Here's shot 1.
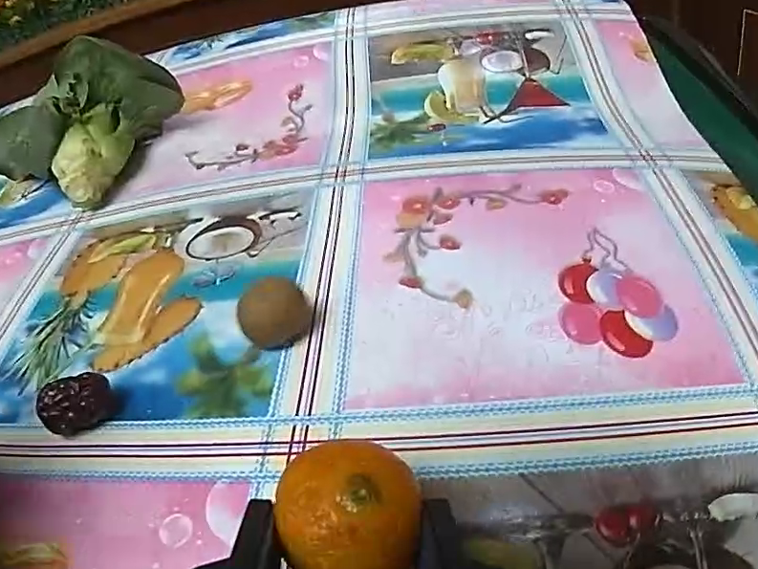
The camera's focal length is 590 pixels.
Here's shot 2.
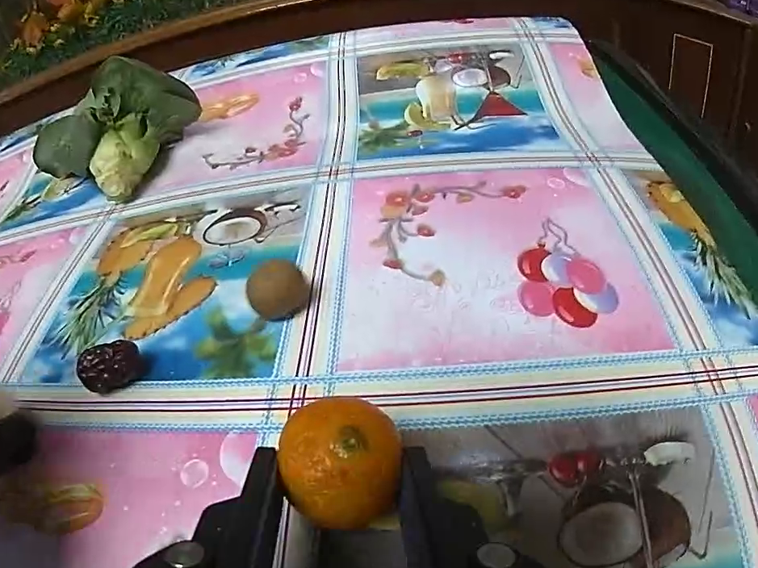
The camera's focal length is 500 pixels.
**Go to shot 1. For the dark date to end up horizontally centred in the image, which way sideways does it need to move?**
Right.

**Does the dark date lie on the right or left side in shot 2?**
Left.

